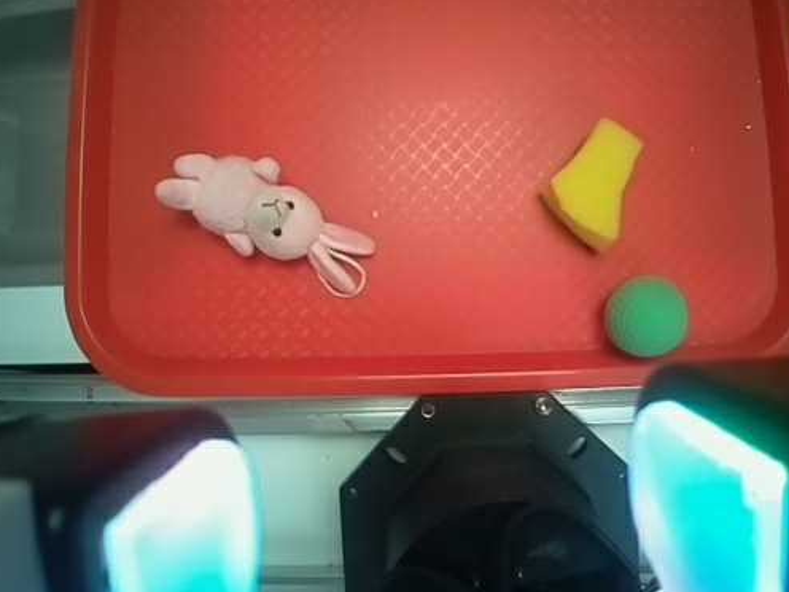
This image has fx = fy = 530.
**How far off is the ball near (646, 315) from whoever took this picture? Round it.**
approximately 10 inches

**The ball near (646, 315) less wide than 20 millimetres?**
no

